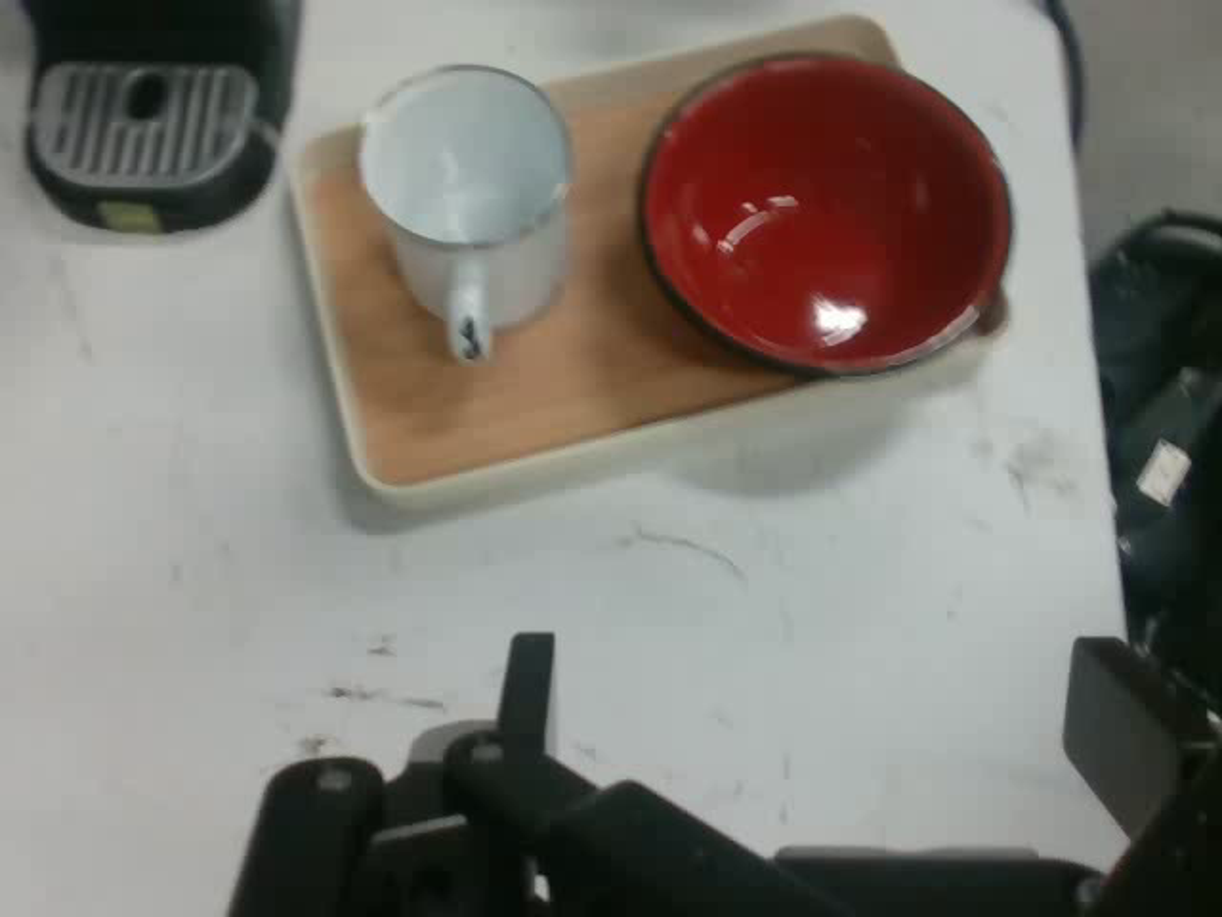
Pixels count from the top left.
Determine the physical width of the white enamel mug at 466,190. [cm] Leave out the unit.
7.6
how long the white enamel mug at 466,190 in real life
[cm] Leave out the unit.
10.7
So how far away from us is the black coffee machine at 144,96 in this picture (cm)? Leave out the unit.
53.8
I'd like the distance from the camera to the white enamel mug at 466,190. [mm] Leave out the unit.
484
